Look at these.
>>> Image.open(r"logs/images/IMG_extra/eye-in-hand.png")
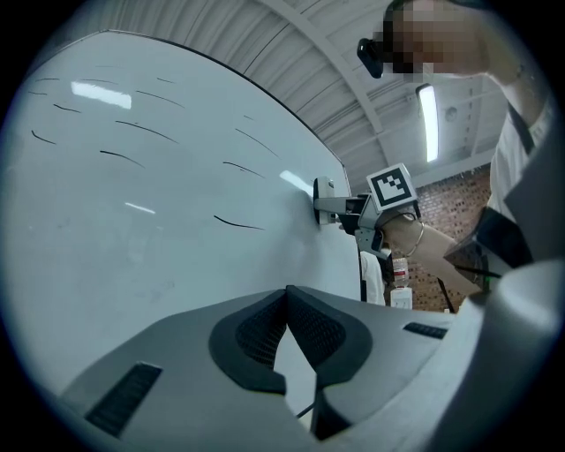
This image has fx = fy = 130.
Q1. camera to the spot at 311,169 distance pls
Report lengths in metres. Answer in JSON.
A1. {"value_m": 0.380}

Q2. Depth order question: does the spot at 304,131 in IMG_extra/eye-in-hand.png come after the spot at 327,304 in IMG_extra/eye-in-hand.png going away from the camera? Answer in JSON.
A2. {"value": true}

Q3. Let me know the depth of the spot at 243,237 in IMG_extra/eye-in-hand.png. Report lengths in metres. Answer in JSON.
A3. {"value_m": 0.182}

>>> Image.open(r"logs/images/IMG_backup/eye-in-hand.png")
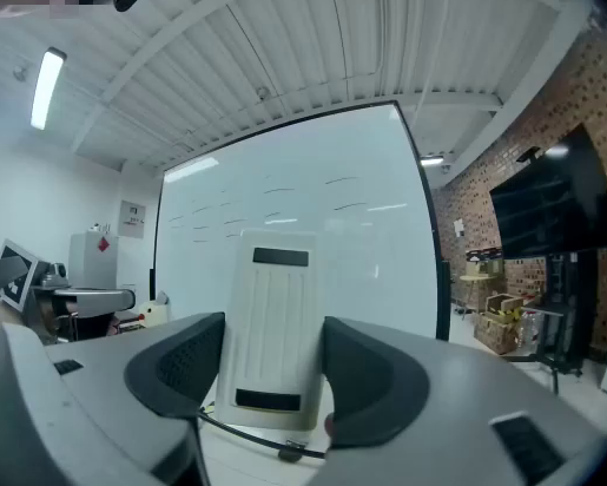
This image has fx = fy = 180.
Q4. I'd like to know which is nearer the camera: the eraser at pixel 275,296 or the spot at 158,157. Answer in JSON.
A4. {"value": "eraser at pixel 275,296"}

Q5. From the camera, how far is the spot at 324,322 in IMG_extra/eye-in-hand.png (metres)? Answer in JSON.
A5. {"value_m": 0.065}

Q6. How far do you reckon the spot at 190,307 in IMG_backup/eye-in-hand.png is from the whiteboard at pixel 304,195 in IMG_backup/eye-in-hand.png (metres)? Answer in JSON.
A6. {"value_m": 0.662}

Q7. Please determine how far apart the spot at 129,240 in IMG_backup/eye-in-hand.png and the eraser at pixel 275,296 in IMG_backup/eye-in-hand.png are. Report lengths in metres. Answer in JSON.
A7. {"value_m": 3.033}

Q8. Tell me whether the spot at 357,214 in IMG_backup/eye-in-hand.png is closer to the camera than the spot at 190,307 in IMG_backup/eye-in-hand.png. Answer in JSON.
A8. {"value": true}

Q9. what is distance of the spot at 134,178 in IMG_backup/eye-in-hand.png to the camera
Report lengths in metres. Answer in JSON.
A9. {"value_m": 1.934}

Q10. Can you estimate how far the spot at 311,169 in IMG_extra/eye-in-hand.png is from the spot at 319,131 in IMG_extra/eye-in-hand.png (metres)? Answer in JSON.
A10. {"value_m": 1.485}

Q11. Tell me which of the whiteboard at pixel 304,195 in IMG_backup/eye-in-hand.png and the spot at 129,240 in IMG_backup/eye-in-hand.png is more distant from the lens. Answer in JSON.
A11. {"value": "spot at 129,240 in IMG_backup/eye-in-hand.png"}

